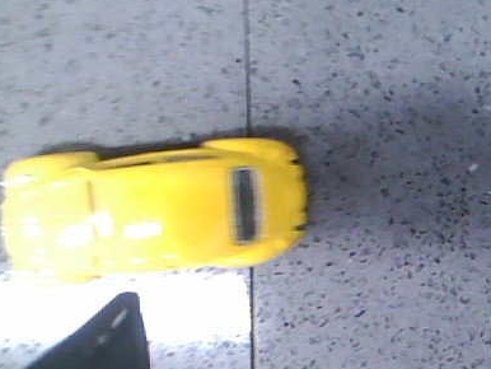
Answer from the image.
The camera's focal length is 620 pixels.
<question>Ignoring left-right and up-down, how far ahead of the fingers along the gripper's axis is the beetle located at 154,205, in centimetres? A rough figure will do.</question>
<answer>approximately 9 centimetres</answer>
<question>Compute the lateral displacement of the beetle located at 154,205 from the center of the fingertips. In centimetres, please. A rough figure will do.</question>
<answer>left 6 centimetres</answer>
